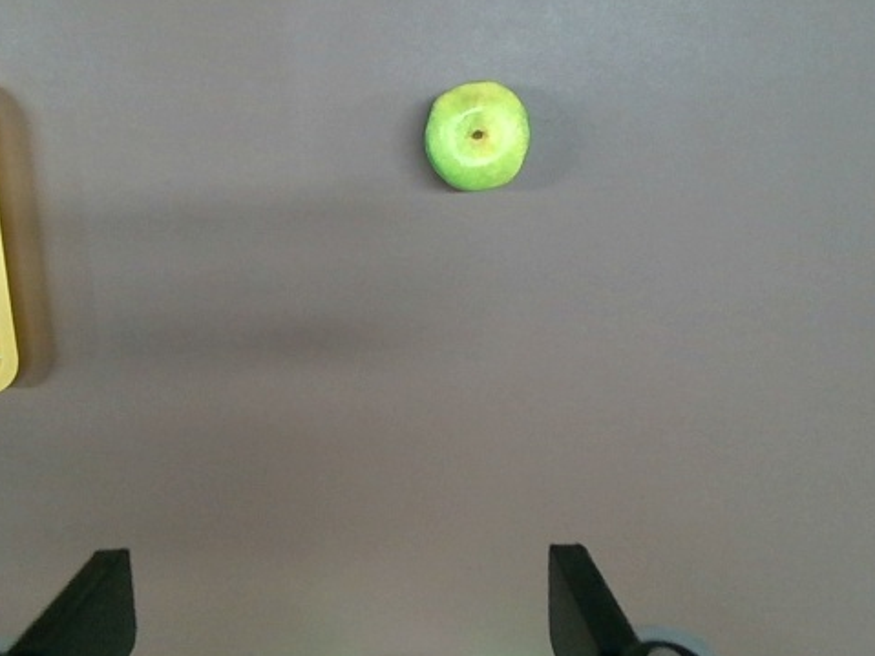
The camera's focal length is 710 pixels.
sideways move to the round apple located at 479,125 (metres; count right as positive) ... 0.08
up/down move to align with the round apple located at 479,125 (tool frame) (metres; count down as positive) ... -0.14
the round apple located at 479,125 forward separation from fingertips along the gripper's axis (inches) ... 13
